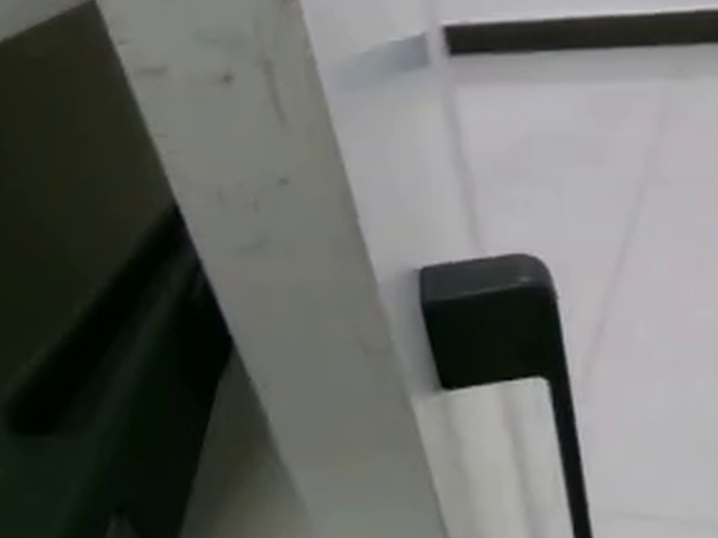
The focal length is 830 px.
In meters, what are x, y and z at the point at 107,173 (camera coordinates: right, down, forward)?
(-0.086, -0.034, 0.316)

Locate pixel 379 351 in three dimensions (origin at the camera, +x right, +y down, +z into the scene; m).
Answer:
(0.003, 0.010, 0.108)

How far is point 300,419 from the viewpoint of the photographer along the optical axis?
113 millimetres

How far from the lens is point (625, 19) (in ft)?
5.279

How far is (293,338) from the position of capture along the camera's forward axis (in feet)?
0.353

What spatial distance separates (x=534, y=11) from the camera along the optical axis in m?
1.664

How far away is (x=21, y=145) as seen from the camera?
0.284 m

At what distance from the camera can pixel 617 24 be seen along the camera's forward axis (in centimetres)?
161.7

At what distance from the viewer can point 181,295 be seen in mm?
108

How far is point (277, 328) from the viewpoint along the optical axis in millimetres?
107

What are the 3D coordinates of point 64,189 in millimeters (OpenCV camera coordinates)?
(-95, -27, 299)

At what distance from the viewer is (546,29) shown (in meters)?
1.667
